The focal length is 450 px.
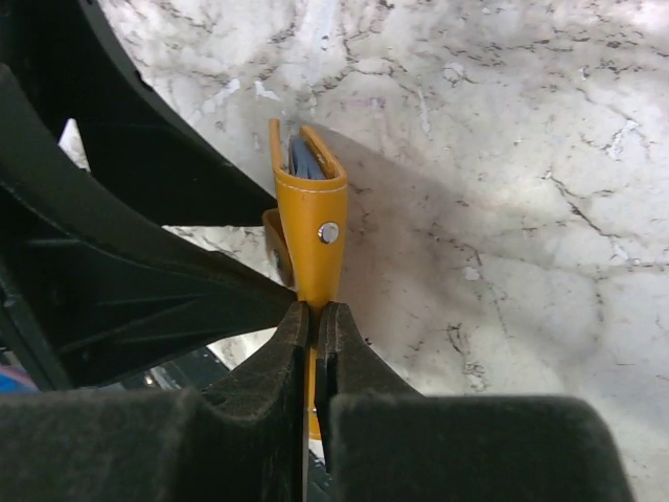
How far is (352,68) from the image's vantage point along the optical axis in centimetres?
18.5

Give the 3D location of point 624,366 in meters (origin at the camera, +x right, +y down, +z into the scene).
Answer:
(0.095, 0.038, 0.146)

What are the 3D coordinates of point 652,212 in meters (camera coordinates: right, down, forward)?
(0.094, -0.011, 0.131)

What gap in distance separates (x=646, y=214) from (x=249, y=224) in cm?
15.3

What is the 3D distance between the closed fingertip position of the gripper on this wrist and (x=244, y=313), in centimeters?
3.0

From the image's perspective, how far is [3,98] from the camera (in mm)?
90

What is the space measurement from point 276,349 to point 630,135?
118 mm

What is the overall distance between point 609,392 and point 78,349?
175 millimetres

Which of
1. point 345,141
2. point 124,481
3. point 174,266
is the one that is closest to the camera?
point 124,481

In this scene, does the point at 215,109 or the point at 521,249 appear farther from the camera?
the point at 215,109

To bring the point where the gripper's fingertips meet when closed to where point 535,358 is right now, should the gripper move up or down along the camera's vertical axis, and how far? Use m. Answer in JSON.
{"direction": "down", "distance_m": 0.020}

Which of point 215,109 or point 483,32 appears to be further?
point 215,109

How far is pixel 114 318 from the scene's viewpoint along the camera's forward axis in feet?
0.463

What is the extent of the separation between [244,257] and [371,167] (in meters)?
0.104

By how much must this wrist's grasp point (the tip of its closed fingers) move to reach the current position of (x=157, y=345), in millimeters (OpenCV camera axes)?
(-57, 13, 8)

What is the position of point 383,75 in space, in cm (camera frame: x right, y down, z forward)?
(1.9, -6.9, 17.7)

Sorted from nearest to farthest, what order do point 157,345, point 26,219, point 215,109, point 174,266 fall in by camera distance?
point 26,219 < point 174,266 < point 157,345 < point 215,109

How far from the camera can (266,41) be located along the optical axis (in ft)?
0.693

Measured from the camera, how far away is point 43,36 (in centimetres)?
14.3

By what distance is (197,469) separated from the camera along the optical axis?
3.1 centimetres

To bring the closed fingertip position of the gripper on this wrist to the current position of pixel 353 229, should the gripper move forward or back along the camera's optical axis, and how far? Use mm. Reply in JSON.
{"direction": "forward", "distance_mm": 55}

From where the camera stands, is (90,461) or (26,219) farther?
(26,219)

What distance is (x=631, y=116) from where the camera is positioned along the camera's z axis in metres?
0.129

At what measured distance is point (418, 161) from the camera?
0.577 feet

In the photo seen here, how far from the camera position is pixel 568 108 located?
0.456ft

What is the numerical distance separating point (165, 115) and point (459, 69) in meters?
0.108
